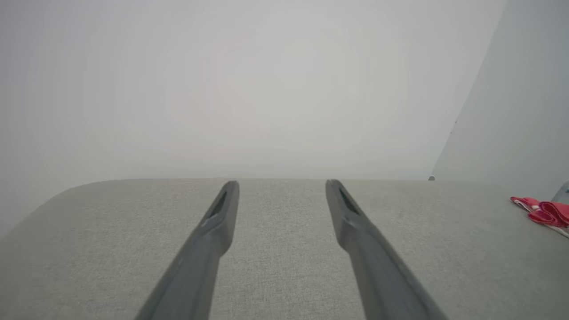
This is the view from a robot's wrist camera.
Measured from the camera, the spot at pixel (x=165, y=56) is 0.47 m away.
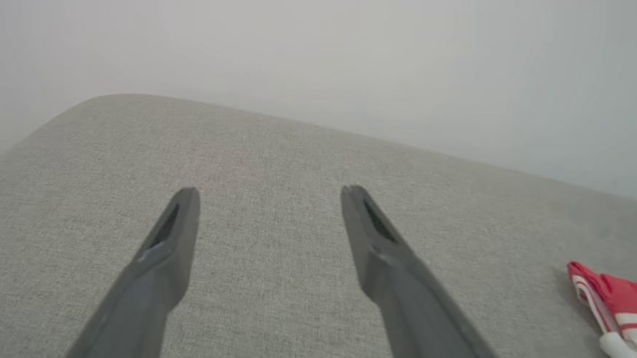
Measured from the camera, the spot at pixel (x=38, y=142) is 0.32 m away.
